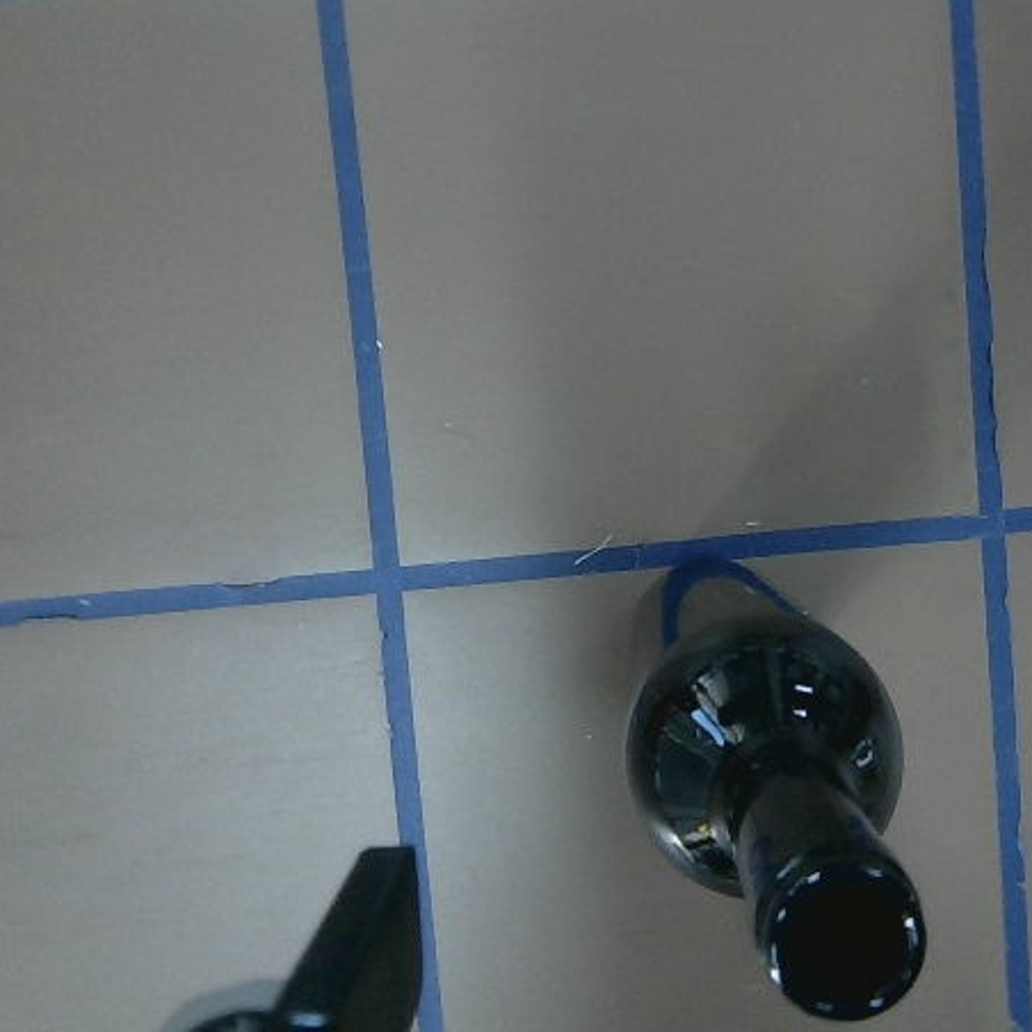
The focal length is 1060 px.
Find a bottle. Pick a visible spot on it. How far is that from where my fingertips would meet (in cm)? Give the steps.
Where the fingertips would meet: pixel (734, 866), depth: about 16.0 cm
Bottle: pixel (766, 729), depth: about 24.9 cm
Ahead = object depth - fingertip depth = 24.9 - 16.0 = 8.9 cm
Right of the fingertips: about 1.4 cm
Down from the fingertips: about 0.0 cm
Total distance = sqrt(ahead^2 + right^2 + down^2) = sqrt(8.9^2 + 1.4^2 + 0.0^2) = 9.0 cm
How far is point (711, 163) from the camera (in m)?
0.412
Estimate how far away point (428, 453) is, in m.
0.416
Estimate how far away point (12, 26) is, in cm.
40.2
